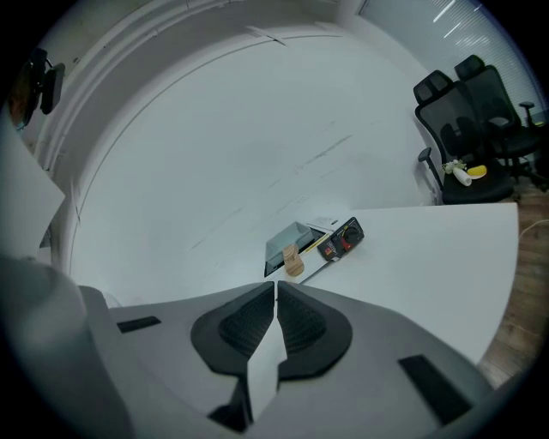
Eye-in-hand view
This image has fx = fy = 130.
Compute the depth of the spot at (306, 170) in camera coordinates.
58.9 centimetres.
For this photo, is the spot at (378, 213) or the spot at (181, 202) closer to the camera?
The spot at (378, 213).
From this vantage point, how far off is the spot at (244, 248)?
59.2 centimetres.
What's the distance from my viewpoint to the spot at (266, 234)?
59.3 centimetres.
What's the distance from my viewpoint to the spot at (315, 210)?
59.7 centimetres.
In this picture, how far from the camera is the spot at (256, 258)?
59.6 centimetres.
